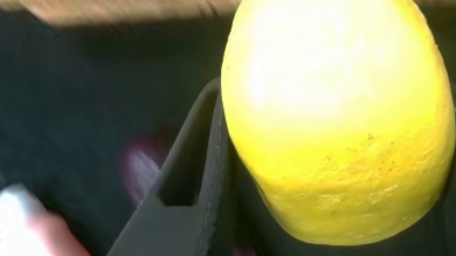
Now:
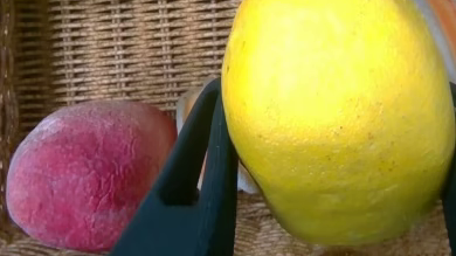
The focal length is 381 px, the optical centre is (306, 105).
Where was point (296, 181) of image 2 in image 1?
moved
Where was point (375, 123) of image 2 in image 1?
moved
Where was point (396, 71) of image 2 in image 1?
moved
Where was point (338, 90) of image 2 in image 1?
moved
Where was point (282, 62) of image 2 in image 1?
moved
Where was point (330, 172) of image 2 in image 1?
moved
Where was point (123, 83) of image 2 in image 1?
out of view
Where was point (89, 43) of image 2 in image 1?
out of view
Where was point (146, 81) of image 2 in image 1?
out of view
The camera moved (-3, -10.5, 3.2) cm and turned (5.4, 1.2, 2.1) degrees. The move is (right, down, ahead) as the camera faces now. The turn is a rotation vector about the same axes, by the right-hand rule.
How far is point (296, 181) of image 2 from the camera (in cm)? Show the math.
Same point in image 1: it moved, so can't triangulate
Depth by eye: about 9.7 cm
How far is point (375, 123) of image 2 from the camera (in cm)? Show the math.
Same point in image 1: it moved, so can't triangulate
Depth by eye: about 9.1 cm
